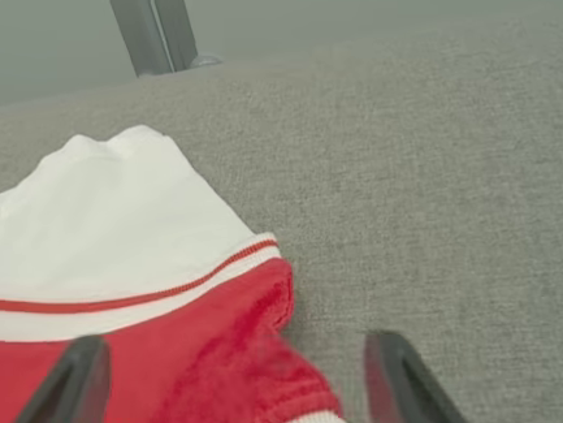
* **pixel 73,55 distance from viewpoint (cm):** 70.1
* **more remote of pixel 72,411 and pixel 493,255:** pixel 493,255
* **farther target (pixel 64,77, pixel 550,245):** pixel 64,77
* **distance from camera to pixel 316,340 (cm):** 18.2
* **sensor-to-pixel 394,246 distance (cm):** 20.9
* **pixel 64,77 ↔ pixel 493,255 distance (cm):** 61.9
